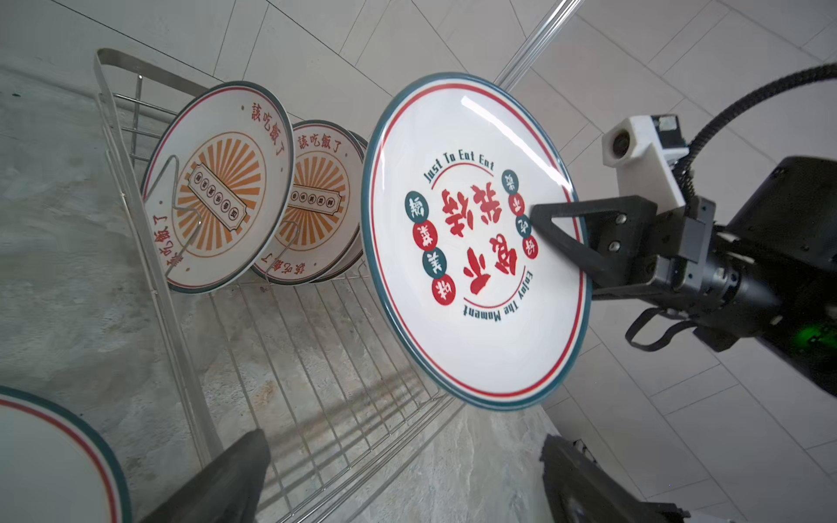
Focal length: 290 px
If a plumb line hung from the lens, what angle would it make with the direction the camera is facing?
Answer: 66°
